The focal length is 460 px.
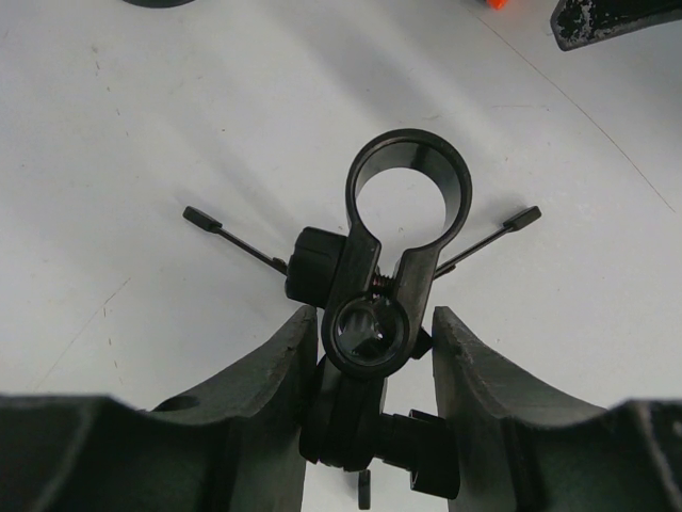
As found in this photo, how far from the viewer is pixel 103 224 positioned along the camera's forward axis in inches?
12.14

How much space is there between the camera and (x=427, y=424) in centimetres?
10.5

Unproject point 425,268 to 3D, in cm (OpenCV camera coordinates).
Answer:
(2.0, 0.3, 10.5)

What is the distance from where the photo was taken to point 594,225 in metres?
0.274

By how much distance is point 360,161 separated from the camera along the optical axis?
0.108 metres

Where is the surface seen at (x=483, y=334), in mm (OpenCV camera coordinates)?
(91, 50, 285)

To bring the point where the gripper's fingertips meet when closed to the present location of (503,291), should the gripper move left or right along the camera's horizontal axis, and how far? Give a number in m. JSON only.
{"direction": "right", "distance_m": 0.090}

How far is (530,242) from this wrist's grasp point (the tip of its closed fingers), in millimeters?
170

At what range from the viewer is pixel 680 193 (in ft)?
0.875

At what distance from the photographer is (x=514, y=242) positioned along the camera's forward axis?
280mm

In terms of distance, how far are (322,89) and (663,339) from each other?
0.268 meters

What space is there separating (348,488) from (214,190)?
0.692ft

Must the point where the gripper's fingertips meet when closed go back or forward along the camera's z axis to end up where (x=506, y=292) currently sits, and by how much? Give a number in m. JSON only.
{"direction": "forward", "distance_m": 0.133}

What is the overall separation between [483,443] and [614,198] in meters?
0.262

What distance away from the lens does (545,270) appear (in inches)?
10.96

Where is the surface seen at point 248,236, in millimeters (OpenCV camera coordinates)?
(-58, -13, 298)

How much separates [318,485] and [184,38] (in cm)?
29.8

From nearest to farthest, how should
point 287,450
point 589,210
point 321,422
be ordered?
point 287,450
point 321,422
point 589,210

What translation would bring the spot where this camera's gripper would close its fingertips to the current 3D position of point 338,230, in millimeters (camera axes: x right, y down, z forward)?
(-14, -35, 144)

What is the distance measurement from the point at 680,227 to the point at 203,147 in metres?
0.306

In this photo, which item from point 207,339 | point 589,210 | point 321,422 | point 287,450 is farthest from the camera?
point 207,339

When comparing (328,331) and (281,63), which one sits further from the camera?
(281,63)

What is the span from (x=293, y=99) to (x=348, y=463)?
23.9 cm

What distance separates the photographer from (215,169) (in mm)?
299

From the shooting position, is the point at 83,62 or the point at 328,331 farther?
the point at 83,62

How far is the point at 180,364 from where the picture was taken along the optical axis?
307 mm

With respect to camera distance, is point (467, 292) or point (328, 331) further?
point (467, 292)
